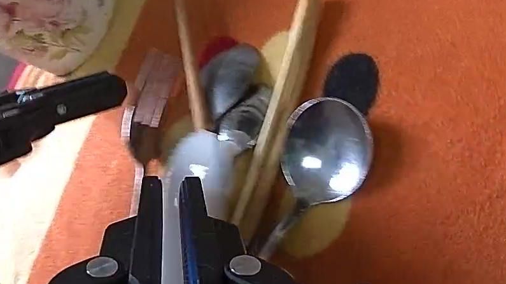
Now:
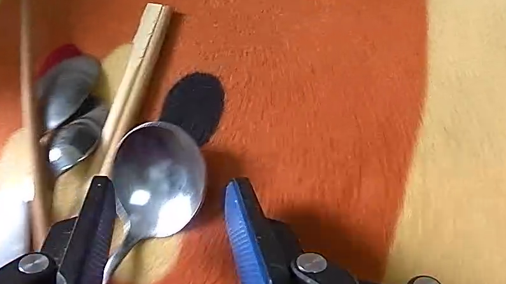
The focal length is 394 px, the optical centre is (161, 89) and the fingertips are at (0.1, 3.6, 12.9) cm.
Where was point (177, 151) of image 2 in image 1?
[343, 125]
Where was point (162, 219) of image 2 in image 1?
[331, 189]
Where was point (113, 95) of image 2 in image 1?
[274, 80]
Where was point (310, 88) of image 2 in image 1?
[452, 61]
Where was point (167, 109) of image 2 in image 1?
[328, 89]
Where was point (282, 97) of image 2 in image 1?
[429, 71]
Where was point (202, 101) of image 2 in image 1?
[359, 80]
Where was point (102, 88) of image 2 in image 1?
[263, 75]
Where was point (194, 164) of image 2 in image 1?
[360, 135]
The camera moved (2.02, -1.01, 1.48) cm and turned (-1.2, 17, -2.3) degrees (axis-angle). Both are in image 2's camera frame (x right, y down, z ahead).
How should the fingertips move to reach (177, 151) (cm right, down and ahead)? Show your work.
Match in image 1: (343, 125)
Lens distortion: too large to triangulate
Depth: about 13.7 cm
Right of the camera = (x - centre x) * depth / focal length = (177 - 161) * 13.7 / 394 = 0.6 cm
Down from the camera = (y - centre y) * depth / focal length = (151 - 89) * 13.7 / 394 = 2.2 cm
From the fingertips = (right, down, depth) - fingertips = (0.6, 2.2, 13.7) - (0.1, 3.6, 12.9) = (0.5, -1.4, 0.8) cm
Between the fingers? maybe
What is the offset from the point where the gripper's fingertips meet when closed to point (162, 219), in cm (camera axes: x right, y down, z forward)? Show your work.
Match in image 1: (331, 189)
Lens distortion: too large to triangulate
Depth: about 13.4 cm
Right of the camera: about 0.0 cm
Down from the camera: about 4.6 cm
From the fingertips = (right, down, depth) - fingertips = (0.0, 4.6, 13.4) - (0.1, 3.6, 12.9) = (-0.1, 1.0, 0.5) cm
Between the fingers? maybe
